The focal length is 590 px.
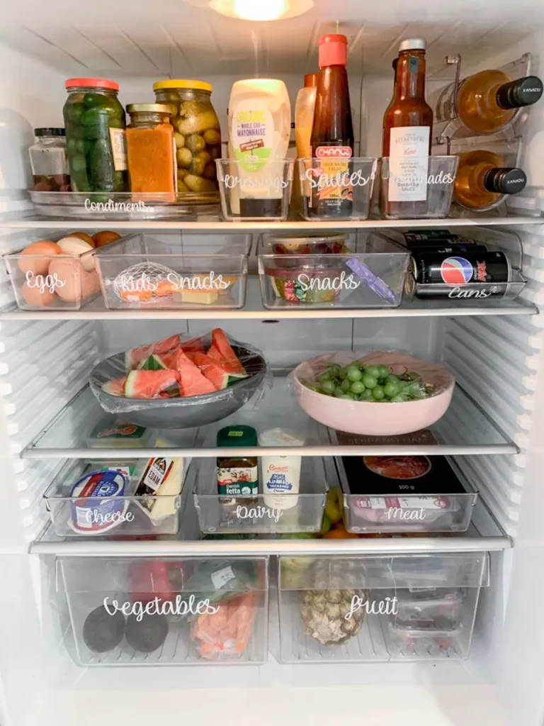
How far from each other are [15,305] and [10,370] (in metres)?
0.12

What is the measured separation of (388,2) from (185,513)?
41.6 inches

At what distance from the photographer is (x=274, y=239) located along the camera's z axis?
112 centimetres

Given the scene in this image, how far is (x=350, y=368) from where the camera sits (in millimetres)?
1182

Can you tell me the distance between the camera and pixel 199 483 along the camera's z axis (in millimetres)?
1303

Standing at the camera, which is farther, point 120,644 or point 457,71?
point 120,644

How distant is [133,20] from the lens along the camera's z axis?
36.3 inches

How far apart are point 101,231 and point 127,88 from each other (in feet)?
1.21

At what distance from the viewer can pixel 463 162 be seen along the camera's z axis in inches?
44.6

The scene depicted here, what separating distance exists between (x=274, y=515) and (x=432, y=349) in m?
0.66

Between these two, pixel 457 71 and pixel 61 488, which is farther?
pixel 61 488

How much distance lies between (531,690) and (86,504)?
2.97 feet

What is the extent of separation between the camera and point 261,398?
1345 millimetres

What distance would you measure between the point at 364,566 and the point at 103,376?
0.69 meters

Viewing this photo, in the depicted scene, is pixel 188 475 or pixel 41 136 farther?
pixel 188 475

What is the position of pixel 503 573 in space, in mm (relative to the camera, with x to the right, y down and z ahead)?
(464, 423, 1177)

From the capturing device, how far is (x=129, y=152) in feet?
3.43

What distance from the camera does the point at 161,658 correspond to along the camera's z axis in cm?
126

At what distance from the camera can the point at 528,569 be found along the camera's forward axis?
1.08 m

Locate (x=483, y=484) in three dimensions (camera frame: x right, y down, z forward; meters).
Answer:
(0.46, 0.26, 1.28)

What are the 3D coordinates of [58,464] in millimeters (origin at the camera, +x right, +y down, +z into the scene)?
(-475, 224, 1304)
